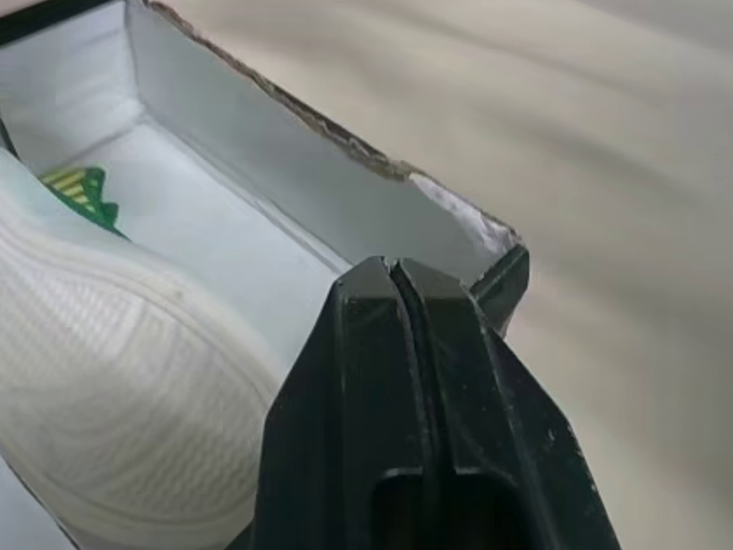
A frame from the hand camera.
### I'd like the distance from the camera to the spot at <208, 263>.
a) 128 millimetres
b) 234 millimetres
c) 38 millimetres
d) 70 millimetres
b)

### how far is the spot at <148, 361> from the spot at <262, 194> in real life
a) 109 millimetres
b) 56 millimetres
a)

### Of the two, the spot at <223, 488> and the spot at <262, 194>, which one is farther back?
a) the spot at <262, 194>
b) the spot at <223, 488>
a)

### the camera and the spot at <75, 16> less than 290 millimetres apart?
a) No
b) Yes
b)

### Work out how far the spot at <457, 291> is from the camera's viewpoint.
a) 44 millimetres
b) 25 millimetres
c) 78 millimetres
c)

### the depth at the spot at <457, 326>?
a) 145 millimetres
b) 36 millimetres
c) 73 millimetres
c)

### Can you measure the spot at <223, 488> to the spot at <208, 263>?
a) 99 millimetres
b) 188 millimetres
a)

### What's the z-distance of the spot at <148, 361> from the camera?
a) 155 millimetres
b) 271 millimetres
a)

